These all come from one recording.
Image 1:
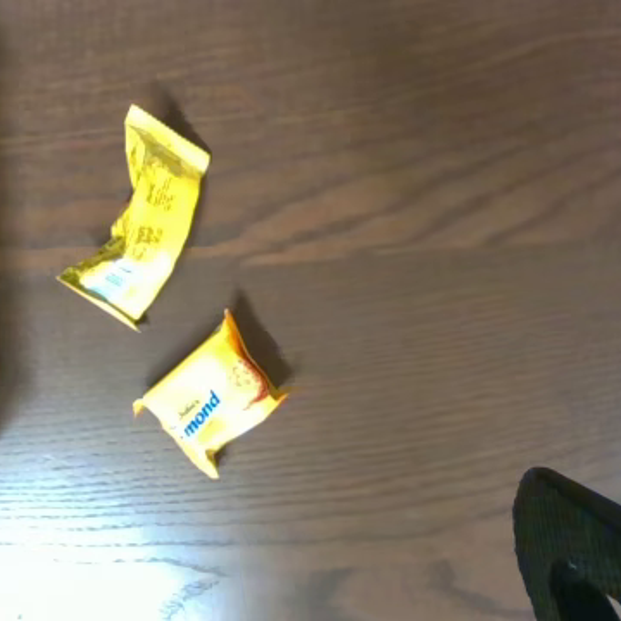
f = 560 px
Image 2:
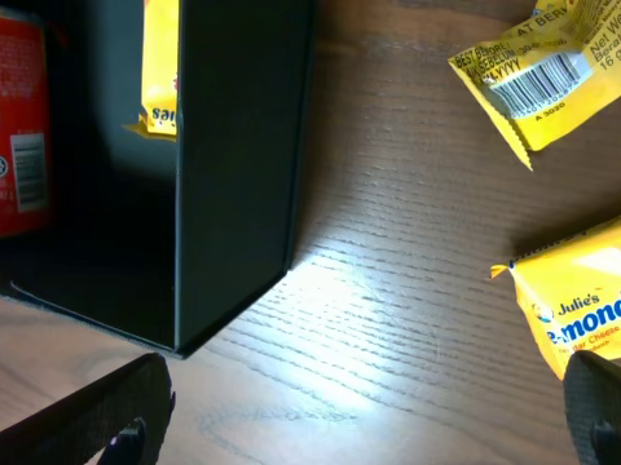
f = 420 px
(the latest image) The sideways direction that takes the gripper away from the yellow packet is left.
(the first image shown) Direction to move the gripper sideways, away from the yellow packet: right.
